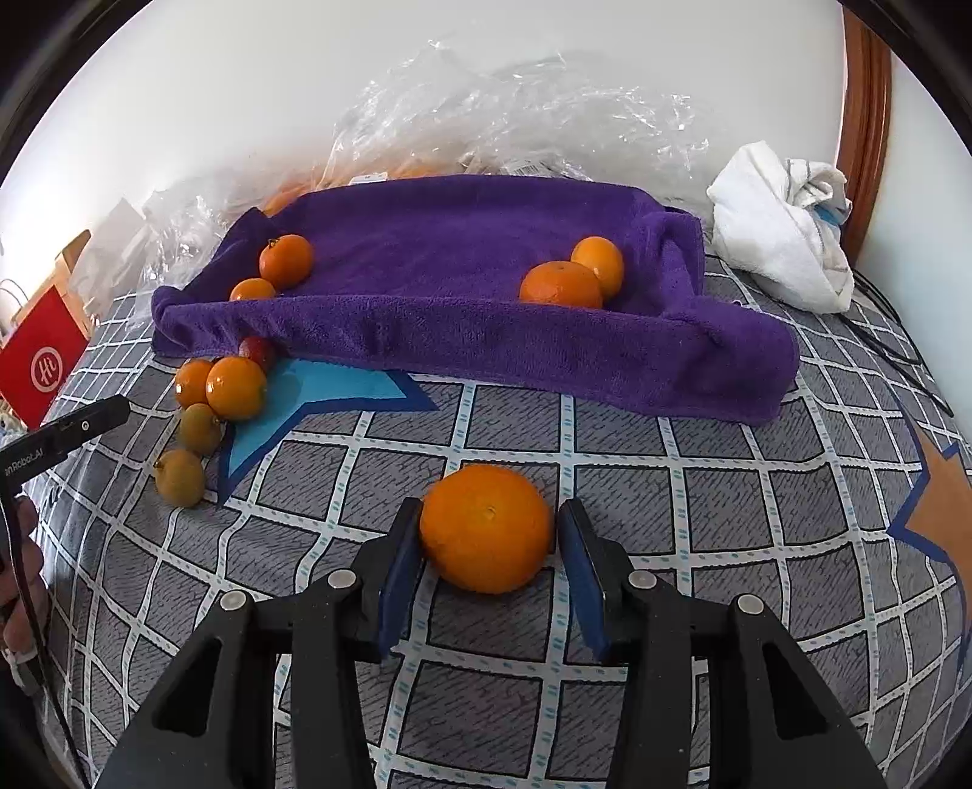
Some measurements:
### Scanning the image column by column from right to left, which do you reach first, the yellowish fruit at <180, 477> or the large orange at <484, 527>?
The large orange

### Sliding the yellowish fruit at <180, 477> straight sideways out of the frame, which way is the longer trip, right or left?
Right

